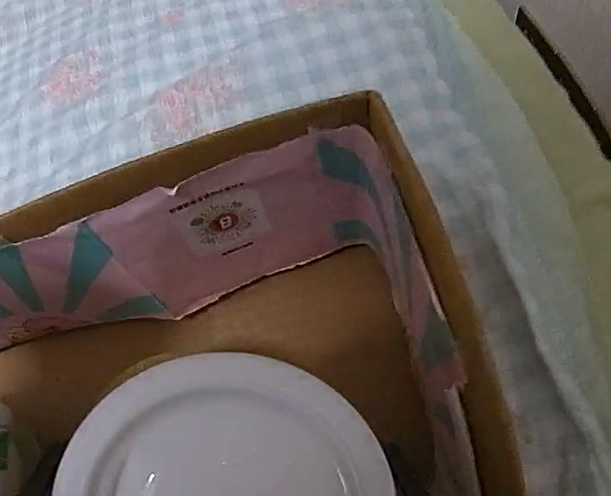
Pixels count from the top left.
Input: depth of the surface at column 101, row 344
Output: 22.5 cm
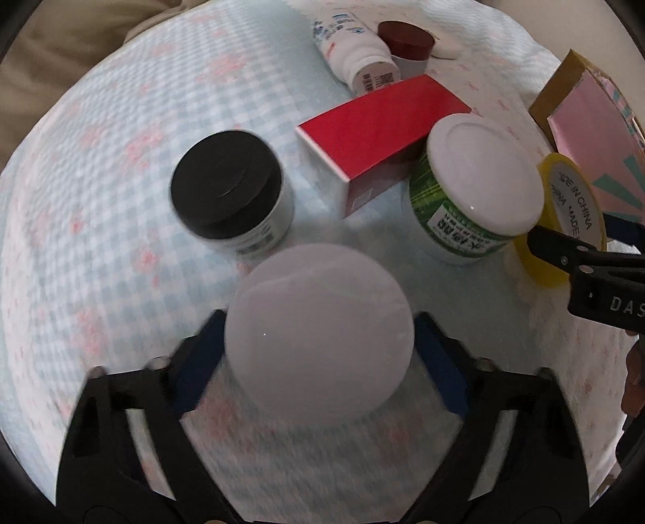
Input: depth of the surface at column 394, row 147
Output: 11.2 cm
